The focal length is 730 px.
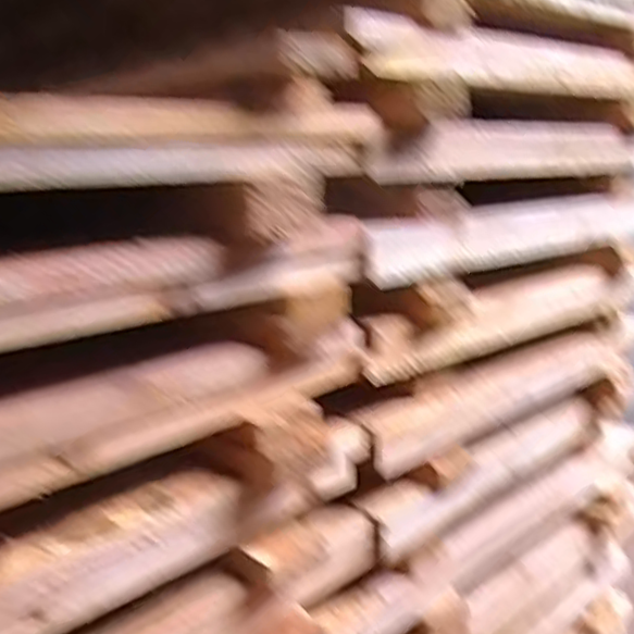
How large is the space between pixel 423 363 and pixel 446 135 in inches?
7.17

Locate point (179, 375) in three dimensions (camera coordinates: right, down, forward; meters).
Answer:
(-0.081, 0.034, 0.436)

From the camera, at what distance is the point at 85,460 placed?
38.8 centimetres

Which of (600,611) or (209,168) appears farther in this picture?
(600,611)

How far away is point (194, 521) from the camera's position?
1.463 ft

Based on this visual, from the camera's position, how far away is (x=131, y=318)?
399 millimetres

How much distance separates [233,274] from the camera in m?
0.441

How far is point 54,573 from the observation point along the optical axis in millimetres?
386

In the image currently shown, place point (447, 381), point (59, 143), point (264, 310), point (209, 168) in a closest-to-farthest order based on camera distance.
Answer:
point (59, 143), point (209, 168), point (264, 310), point (447, 381)

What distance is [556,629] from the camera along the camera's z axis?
0.852 metres

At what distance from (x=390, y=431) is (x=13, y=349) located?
317 millimetres

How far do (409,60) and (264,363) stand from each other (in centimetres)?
24.4

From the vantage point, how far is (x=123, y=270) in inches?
15.33

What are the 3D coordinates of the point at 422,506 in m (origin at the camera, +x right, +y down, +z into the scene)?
(0.088, 0.156, 0.618)

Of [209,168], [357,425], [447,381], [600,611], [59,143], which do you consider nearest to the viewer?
[59,143]

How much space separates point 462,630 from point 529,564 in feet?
0.489

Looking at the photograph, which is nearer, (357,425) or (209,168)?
(209,168)

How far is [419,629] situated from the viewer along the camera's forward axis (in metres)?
0.637

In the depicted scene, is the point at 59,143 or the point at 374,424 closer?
the point at 59,143

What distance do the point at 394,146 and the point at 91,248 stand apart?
0.242m

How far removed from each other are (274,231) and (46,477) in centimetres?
17.9

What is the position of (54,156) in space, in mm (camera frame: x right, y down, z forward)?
(-127, -78, 350)

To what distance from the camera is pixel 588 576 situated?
885 mm
